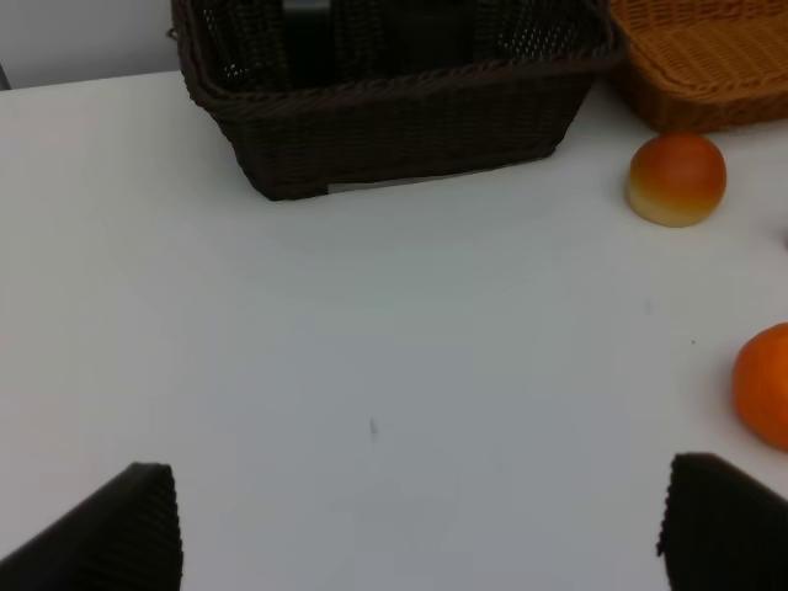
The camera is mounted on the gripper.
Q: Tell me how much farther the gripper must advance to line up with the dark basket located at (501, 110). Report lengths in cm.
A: Only counting the approach direction, the dark basket is forward of the fingertip plane by 41.3 cm.
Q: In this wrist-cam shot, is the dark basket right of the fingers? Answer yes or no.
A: yes
